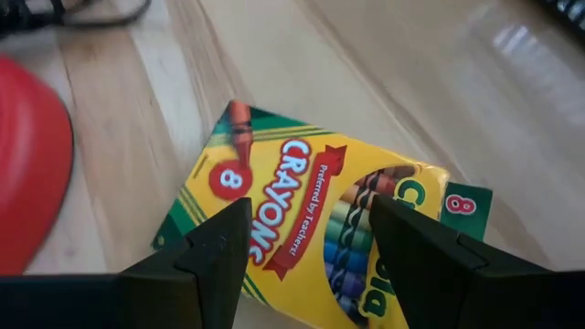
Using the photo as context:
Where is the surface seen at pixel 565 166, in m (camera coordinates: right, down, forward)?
(0.101, 0.002, 0.108)

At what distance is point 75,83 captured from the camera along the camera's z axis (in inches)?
5.62

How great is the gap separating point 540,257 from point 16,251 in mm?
189

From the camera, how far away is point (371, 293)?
9.2cm

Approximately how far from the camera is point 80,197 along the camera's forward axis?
0.398ft

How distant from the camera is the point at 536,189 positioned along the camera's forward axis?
10.6 cm

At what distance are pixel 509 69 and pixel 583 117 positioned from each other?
0.032m

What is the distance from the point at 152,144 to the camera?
0.127 meters

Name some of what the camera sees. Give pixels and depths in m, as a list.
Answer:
- yellow-and-green crayon box (302, 219): 0.101 m

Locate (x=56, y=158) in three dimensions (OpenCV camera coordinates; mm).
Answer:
(-100, -2, 125)

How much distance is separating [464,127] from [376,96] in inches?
1.45

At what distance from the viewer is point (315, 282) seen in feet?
0.312

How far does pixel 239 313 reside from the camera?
0.101m

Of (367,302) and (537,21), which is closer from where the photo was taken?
(367,302)

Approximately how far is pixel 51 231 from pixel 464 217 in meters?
0.155

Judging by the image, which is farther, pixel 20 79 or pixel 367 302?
pixel 20 79

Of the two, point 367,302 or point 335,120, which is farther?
point 335,120

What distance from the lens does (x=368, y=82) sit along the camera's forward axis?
0.128 m
